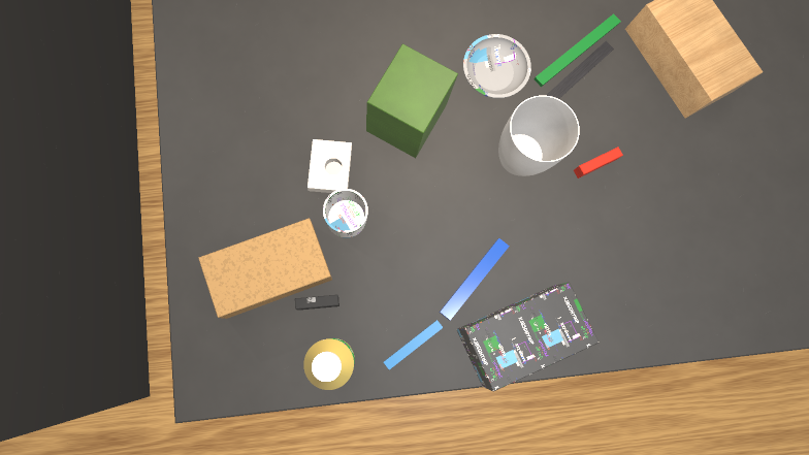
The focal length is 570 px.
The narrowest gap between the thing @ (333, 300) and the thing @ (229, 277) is 0.009 m.
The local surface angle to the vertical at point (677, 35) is 90 degrees.
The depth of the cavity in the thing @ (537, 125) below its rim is 0.099 m.
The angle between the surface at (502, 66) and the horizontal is 0 degrees.
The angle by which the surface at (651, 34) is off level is 90 degrees.
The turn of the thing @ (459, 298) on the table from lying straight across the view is 51 degrees.
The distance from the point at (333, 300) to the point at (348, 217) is 0.117 m.
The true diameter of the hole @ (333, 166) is 0.023 m.
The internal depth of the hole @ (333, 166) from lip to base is 0.016 m.
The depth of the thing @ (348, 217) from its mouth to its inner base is 0.046 m.
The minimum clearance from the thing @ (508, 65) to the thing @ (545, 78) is 0.017 m.
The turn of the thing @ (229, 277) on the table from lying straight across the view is 21 degrees.
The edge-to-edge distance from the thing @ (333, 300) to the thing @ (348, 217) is 0.076 m.
